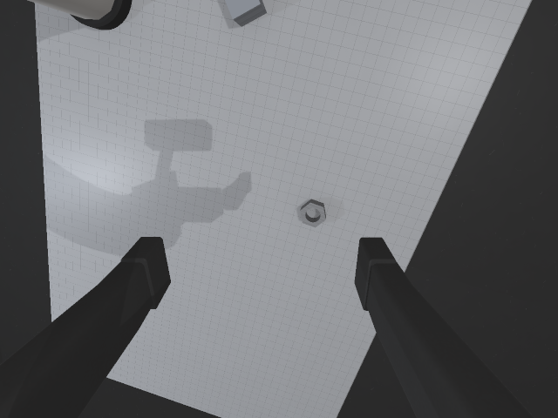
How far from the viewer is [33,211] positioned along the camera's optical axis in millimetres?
1409

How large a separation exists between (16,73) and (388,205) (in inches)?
60.51

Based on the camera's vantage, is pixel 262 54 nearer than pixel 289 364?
Yes

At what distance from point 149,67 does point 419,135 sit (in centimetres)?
35.8

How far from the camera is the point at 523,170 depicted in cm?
100.1

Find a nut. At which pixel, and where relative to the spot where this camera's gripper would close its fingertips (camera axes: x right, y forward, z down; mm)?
(313,220), offset (55, 288, -6)

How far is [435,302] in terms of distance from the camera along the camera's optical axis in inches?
47.83

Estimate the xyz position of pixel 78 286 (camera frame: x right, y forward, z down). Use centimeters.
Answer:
(-36.6, 54.5, 14.3)

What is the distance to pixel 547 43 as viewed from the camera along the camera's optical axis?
88.0cm

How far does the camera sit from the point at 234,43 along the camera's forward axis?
367 millimetres

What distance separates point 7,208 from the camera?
1.430 meters

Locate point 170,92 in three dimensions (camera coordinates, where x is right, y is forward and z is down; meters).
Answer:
(-0.146, 0.400, -0.156)

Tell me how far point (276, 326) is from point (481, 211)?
0.944 metres

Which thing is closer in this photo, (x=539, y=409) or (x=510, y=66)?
(x=510, y=66)

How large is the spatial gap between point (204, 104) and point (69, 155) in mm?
238

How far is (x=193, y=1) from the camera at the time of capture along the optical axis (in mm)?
359

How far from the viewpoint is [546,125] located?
37.34 inches

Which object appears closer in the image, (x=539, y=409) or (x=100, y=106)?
(x=100, y=106)
